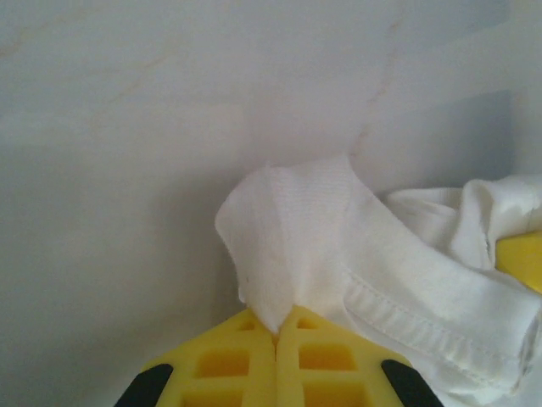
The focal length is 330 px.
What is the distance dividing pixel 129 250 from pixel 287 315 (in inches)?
1.75

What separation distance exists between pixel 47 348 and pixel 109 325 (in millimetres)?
14

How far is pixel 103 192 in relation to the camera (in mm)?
82

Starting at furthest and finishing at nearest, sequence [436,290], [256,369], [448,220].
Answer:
[448,220], [436,290], [256,369]

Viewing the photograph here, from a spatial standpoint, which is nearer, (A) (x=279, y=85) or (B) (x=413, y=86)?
(A) (x=279, y=85)

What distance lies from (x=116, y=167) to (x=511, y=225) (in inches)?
6.59

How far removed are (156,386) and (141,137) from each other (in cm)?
5.9

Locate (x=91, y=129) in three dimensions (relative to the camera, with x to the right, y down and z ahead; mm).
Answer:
(-43, -18, 80)

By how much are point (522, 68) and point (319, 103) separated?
8.75 inches

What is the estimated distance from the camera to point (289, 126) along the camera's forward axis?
4.59 inches

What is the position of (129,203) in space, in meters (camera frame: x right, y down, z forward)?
(-0.037, 0.000, 0.086)

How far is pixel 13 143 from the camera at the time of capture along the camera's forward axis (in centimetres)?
7.1

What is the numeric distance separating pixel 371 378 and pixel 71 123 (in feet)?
0.275

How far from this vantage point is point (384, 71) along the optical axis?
0.148 metres

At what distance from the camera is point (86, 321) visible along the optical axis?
0.265 feet

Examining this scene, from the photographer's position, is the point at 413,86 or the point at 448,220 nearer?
the point at 448,220

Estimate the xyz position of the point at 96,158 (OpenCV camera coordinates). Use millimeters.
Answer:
(-43, -11, 81)

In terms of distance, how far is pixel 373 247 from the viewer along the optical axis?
11.0 centimetres

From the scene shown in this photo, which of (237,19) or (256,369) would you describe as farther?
(237,19)

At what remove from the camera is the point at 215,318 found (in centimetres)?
10.2

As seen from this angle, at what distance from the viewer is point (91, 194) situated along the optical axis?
0.264 feet

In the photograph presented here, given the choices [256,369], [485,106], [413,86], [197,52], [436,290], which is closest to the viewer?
[256,369]

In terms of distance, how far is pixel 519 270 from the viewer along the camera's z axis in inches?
5.84
